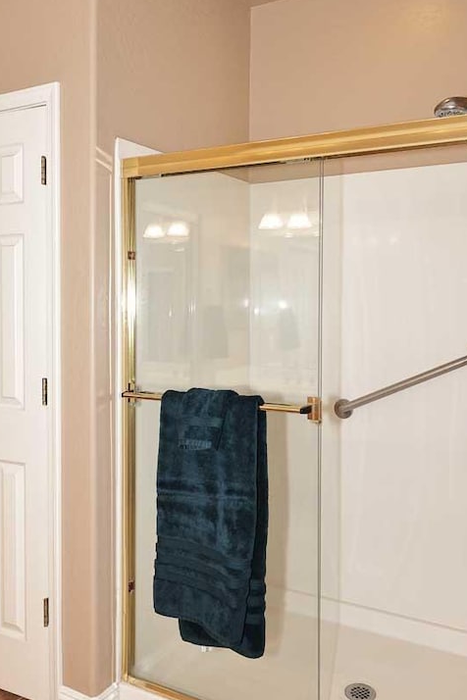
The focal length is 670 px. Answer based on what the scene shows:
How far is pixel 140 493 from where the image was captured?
2.19 metres

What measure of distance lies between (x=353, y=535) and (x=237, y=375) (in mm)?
1096

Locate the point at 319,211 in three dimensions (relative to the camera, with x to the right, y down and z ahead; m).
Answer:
(0.25, -0.40, 1.89)

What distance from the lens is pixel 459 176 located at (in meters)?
2.36

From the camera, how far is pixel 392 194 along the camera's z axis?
8.26ft

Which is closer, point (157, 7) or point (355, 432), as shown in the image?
point (157, 7)

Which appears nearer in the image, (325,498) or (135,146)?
(135,146)

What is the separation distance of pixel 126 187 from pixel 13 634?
1.50 meters

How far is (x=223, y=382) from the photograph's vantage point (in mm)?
2027

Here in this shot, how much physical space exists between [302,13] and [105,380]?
1.76 m

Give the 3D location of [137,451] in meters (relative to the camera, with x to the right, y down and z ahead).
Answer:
(-0.30, 0.32, 2.17)

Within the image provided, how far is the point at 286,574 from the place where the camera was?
6.38 ft

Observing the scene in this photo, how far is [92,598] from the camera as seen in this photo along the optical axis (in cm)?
209

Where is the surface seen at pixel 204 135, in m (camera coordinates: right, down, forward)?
(-0.11, -0.83, 2.55)

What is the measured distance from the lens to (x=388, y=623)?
267 cm

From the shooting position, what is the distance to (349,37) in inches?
103

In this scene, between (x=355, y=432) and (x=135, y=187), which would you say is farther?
(x=355, y=432)

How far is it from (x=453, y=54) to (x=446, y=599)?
6.72ft

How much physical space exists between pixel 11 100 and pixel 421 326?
166 centimetres

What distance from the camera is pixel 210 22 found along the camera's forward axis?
8.43 ft

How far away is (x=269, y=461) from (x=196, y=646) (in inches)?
26.0
